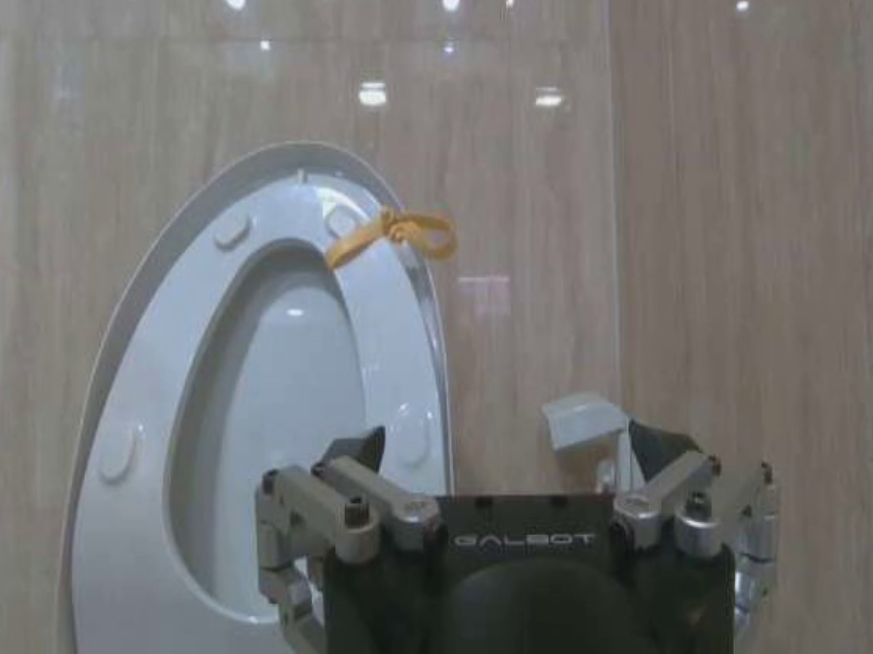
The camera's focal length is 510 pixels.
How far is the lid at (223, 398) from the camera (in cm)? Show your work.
True span ≈ 40.7 cm
Edges: (86, 398), (447, 398)
Span in pixels = 447 - 86 = 361 px
Distance = focal length * true span / span in pixels = 510 * 40.7 / 361 = 57.5 cm
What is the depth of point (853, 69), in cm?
37.6
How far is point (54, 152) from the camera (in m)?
0.878
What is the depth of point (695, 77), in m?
0.624
